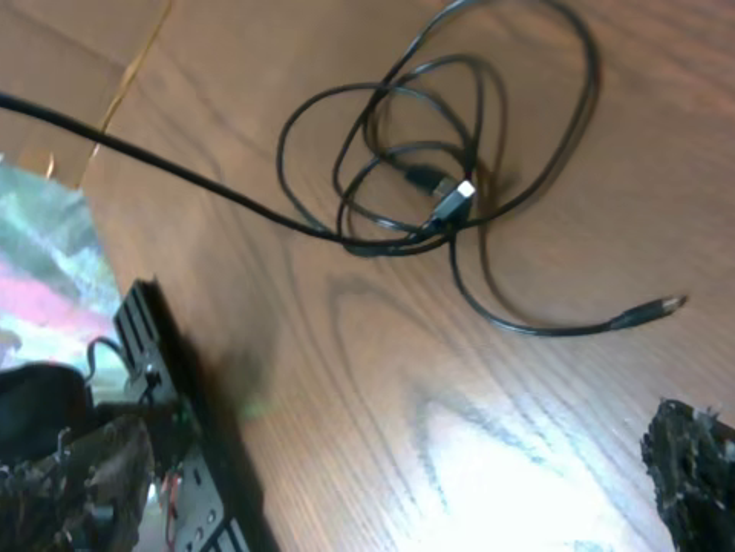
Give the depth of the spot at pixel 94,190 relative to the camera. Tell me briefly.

The range from the camera to the spot at pixel 94,190 is 0.774 metres.

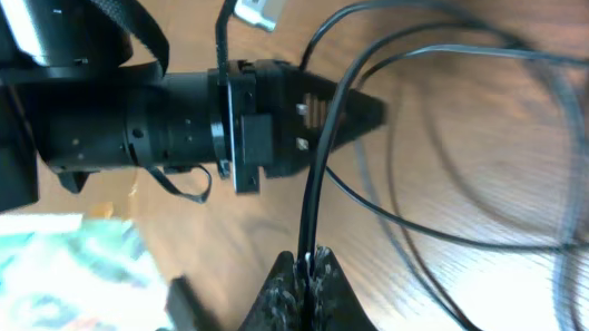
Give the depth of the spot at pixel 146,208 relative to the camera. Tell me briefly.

The range from the camera to the spot at pixel 146,208 is 0.808 metres.

